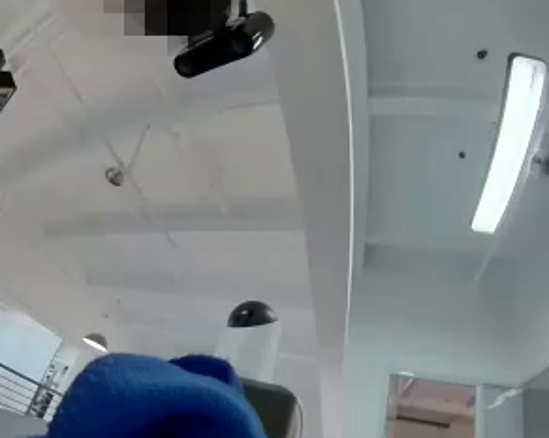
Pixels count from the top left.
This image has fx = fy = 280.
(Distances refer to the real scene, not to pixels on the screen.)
As the crow flies, the point at (459, 307) to the point at (480, 324) is twenty-nine centimetres.
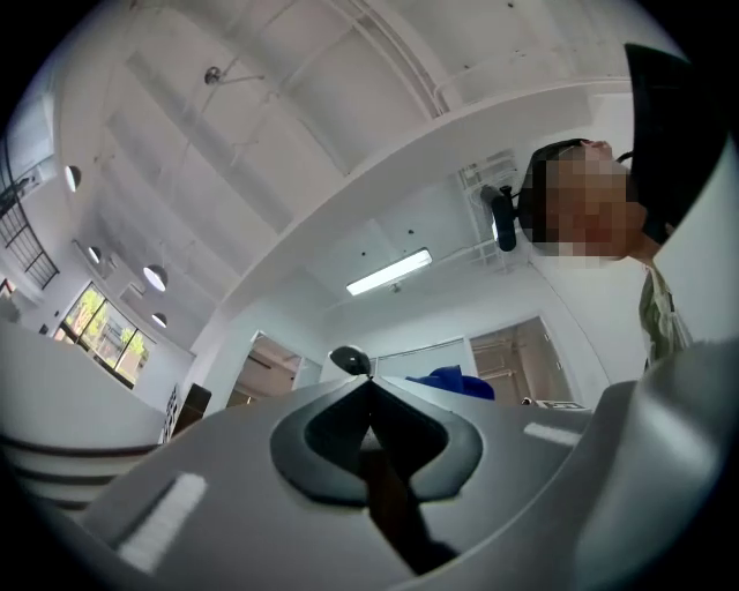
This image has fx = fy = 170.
As the crow flies, the point at (307, 172) to the point at (288, 290) is two hundred thirteen centimetres.
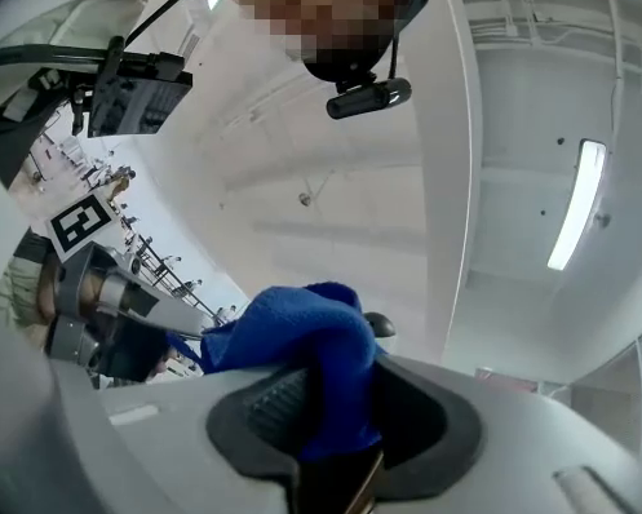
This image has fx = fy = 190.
As the crow flies, the point at (432, 215) to the point at (522, 235) is two hundred fifteen centimetres.
